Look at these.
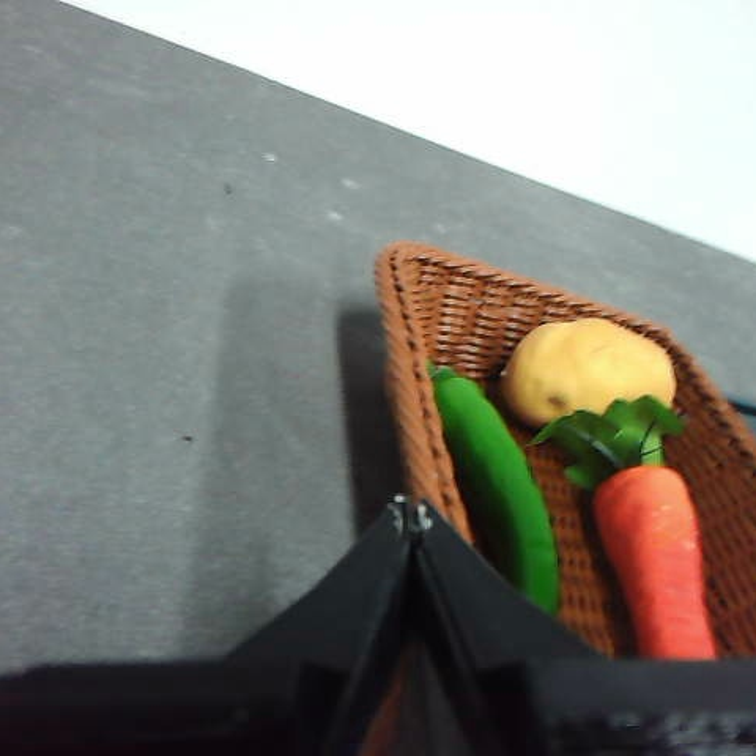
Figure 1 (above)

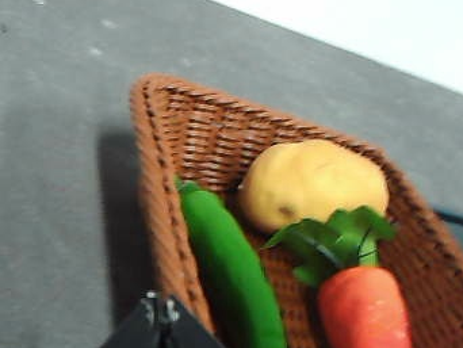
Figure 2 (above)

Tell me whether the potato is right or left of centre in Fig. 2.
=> Right
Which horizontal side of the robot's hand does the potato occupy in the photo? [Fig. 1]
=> Right
